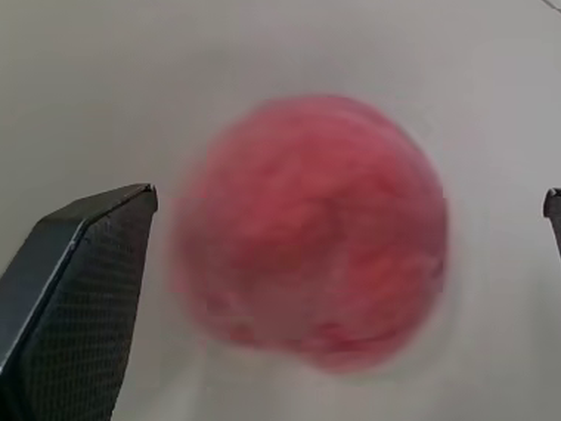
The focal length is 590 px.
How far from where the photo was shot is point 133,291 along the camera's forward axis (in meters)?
0.094

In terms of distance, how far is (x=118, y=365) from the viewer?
0.084 metres

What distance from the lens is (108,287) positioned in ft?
0.268

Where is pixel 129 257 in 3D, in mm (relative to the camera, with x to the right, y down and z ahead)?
(-24, 7, 92)

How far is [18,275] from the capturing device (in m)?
0.067

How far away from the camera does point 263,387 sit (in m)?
0.137

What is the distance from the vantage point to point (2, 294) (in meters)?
0.065

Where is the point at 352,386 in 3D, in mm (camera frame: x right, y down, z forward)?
(17, 40, 137)

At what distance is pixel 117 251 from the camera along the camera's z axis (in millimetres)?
85

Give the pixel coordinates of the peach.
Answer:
(313,229)

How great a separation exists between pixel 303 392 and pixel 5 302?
8.8cm

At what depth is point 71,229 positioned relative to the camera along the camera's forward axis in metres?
0.073

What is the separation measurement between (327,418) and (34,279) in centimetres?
9.1
